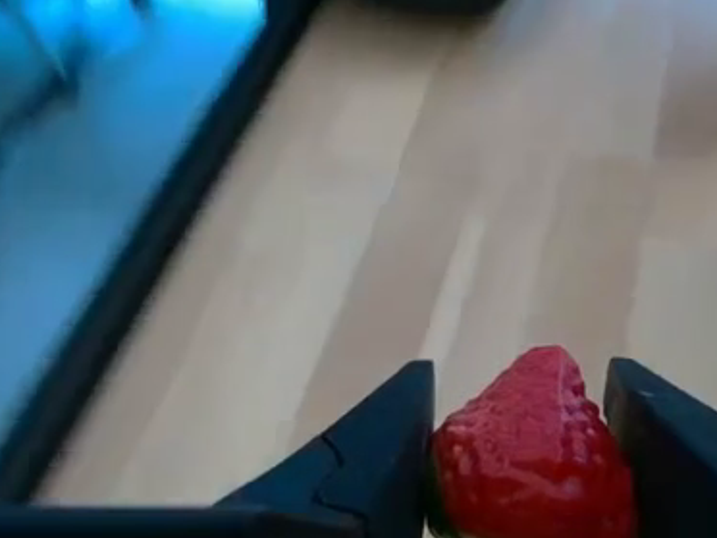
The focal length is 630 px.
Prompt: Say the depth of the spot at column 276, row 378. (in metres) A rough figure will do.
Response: 0.30 m

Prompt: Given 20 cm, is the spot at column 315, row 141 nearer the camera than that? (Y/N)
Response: N

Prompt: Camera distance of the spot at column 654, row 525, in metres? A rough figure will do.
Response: 0.08 m

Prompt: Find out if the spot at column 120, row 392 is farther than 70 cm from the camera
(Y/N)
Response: N

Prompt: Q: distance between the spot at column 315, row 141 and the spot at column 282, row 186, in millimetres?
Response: 36 mm

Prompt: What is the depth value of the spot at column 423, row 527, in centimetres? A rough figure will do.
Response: 9 cm

